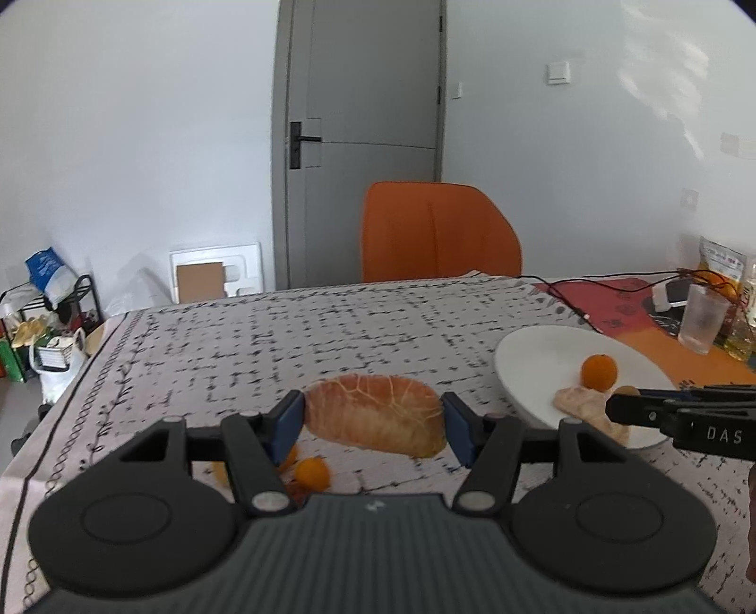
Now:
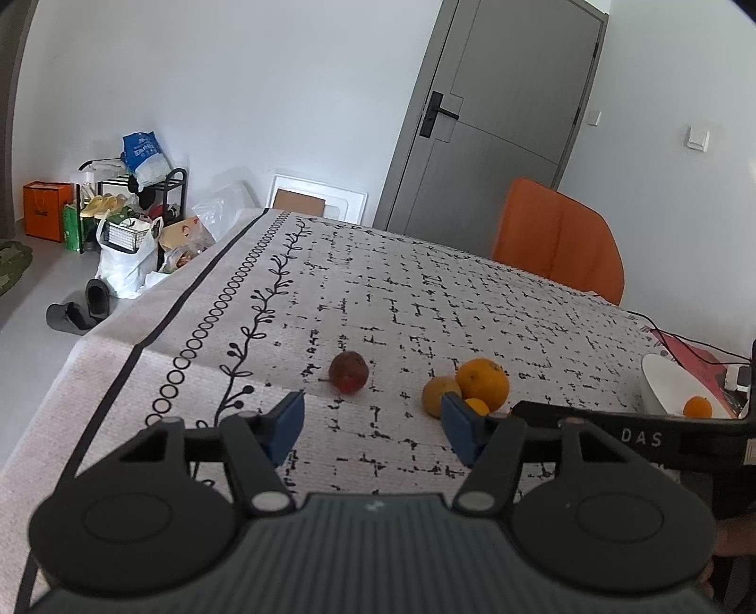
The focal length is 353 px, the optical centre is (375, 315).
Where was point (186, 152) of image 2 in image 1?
[87, 255]
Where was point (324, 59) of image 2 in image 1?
[181, 127]
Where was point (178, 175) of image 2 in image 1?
[85, 281]
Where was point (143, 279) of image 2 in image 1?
hidden
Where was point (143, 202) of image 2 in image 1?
[63, 317]
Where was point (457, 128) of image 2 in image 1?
[324, 149]
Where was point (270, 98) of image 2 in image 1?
[143, 182]
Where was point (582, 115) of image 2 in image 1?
[444, 92]
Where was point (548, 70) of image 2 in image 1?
[398, 60]
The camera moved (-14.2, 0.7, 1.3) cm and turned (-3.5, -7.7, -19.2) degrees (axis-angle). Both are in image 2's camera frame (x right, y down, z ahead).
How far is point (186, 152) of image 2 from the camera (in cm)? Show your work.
Same point in image 1: (87, 255)
Lens distortion: too large to triangulate
Depth by eye ≈ 146.0 cm
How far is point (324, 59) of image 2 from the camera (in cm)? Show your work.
Same point in image 1: (181, 127)
Lens distortion: too large to triangulate
Depth by eye ≈ 128.6 cm
